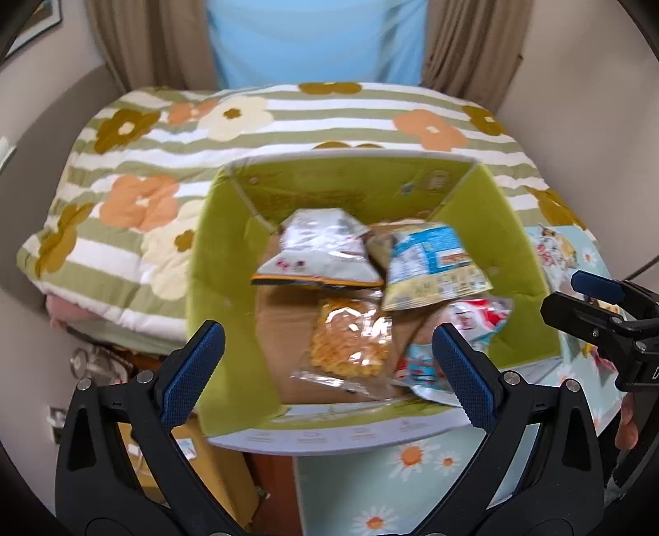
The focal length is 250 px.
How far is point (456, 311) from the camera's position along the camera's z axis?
0.208m

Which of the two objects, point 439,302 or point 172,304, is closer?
point 439,302

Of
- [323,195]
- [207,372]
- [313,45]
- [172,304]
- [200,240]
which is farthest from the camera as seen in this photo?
[313,45]

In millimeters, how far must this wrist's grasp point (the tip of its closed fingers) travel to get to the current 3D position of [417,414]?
127

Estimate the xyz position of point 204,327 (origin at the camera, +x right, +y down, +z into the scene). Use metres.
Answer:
(-0.052, 0.030, 0.093)

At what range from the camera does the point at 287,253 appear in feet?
0.771

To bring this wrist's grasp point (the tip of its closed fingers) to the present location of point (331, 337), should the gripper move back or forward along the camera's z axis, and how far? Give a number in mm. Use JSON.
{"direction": "forward", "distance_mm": 127}

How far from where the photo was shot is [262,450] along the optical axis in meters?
0.120

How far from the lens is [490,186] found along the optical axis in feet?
0.820

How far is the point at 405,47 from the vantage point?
37.39 inches

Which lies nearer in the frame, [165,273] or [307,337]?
[307,337]

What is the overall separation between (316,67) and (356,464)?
4.712 feet

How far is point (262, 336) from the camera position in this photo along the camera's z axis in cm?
27.4

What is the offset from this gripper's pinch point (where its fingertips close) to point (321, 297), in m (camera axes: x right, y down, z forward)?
(-0.010, 0.013, 0.148)

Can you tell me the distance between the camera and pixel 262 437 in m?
0.141

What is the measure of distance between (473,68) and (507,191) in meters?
0.857

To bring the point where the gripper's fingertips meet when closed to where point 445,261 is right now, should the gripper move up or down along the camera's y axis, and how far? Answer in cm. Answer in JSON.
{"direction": "up", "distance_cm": 2.8}

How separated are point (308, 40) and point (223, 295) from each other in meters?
1.273

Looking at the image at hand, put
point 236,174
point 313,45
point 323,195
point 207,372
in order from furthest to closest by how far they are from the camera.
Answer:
point 313,45
point 323,195
point 236,174
point 207,372

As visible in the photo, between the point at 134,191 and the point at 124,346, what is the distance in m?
0.488

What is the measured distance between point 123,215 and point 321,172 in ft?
2.027

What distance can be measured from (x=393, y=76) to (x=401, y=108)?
1.402ft

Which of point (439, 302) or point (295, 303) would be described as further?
point (295, 303)

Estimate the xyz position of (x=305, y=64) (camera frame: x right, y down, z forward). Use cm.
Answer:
(-12.5, -95.1, 100.3)

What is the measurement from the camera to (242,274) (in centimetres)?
26.8

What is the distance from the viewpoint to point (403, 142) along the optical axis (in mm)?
798

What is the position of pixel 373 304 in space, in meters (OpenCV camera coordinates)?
(0.046, 0.054, 0.268)
